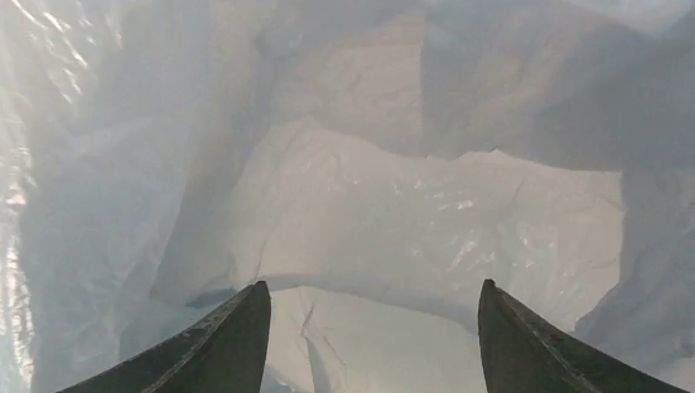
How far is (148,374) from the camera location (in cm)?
8.6

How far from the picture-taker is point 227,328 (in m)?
0.11

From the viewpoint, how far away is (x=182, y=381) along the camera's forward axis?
0.272 feet

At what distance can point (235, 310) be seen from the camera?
0.12 metres

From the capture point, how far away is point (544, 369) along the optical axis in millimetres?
89

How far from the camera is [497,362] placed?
12.2 centimetres

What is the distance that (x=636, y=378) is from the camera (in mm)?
82
